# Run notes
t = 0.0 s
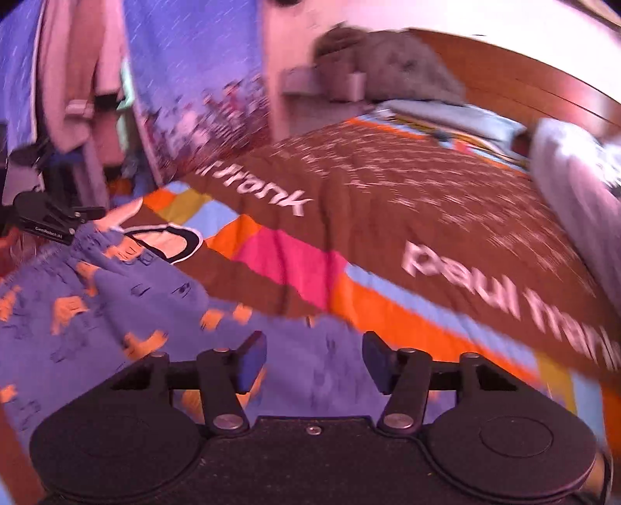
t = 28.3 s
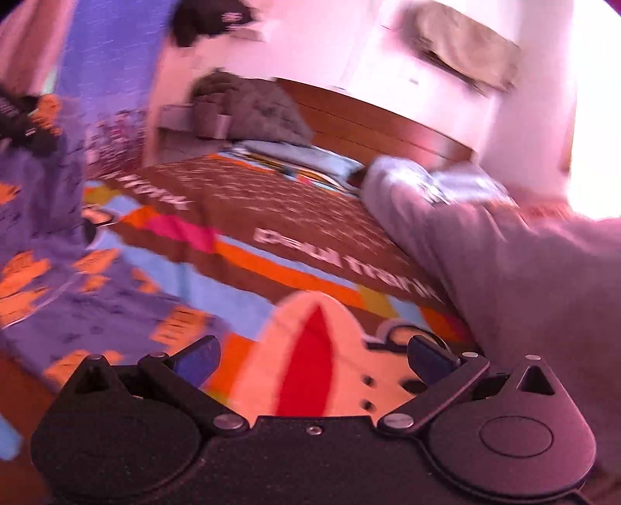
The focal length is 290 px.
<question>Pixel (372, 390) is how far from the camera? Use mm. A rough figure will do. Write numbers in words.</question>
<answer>Three hundred millimetres.</answer>
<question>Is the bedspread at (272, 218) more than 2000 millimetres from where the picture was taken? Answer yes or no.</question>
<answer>No.</answer>
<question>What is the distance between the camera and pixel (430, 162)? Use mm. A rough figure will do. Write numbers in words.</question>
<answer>One thousand eight hundred five millimetres.</answer>
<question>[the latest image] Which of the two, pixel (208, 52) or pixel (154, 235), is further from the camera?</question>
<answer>Pixel (208, 52).</answer>
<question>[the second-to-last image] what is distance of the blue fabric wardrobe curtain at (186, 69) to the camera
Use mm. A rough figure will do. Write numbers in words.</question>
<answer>Seven hundred forty-two millimetres.</answer>
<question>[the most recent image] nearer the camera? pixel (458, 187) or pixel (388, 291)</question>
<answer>Pixel (388, 291).</answer>
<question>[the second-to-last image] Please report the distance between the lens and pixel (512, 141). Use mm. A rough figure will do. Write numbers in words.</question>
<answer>One thousand fourteen millimetres.</answer>
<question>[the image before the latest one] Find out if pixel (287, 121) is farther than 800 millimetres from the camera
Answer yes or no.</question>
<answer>Yes.</answer>
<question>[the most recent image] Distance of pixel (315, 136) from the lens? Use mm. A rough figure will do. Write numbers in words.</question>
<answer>One thousand seven hundred sixty-three millimetres.</answer>
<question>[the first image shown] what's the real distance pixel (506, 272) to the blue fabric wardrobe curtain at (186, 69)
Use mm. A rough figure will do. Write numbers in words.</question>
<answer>One thousand fifty-nine millimetres.</answer>
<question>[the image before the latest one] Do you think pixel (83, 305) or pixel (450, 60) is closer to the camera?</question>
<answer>Pixel (83, 305).</answer>
